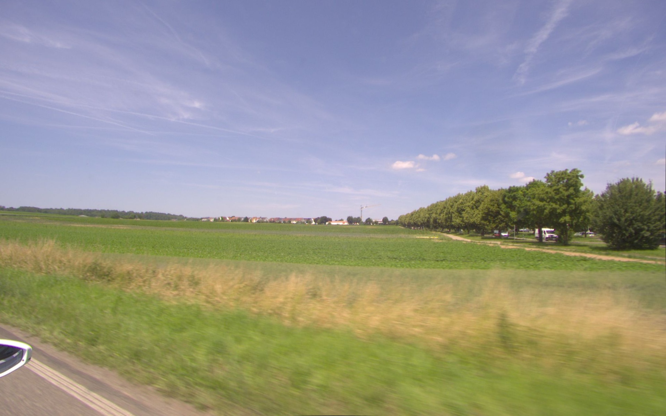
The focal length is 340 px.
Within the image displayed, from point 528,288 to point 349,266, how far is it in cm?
1105

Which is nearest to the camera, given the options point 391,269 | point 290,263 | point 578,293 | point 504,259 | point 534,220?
point 578,293

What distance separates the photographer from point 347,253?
108 ft

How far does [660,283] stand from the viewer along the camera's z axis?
12.3m

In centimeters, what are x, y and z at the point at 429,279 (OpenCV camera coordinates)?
(378, 248, 1344)

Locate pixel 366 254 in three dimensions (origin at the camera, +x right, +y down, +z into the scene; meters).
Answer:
(3.06, 3.56, 31.51)

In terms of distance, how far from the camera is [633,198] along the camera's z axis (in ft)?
110

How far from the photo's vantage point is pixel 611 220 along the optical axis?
3321 centimetres

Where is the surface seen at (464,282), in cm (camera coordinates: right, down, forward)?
(492, 247, 1282)

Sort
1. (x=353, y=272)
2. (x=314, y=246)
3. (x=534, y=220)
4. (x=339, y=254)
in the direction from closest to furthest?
1. (x=353, y=272)
2. (x=339, y=254)
3. (x=314, y=246)
4. (x=534, y=220)

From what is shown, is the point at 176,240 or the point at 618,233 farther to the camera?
the point at 176,240

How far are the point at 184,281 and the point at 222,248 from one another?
2960cm

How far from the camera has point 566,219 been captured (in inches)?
1599

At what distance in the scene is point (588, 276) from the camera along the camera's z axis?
579 inches

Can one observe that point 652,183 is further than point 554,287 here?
Yes

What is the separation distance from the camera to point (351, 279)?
14.2 metres

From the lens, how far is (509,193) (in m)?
53.4

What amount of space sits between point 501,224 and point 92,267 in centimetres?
6888

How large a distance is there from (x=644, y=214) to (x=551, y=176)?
13.0m

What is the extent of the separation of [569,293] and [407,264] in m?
11.7

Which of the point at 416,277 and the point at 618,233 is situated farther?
the point at 618,233

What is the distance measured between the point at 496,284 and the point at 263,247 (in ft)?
98.0

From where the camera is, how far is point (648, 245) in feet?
105
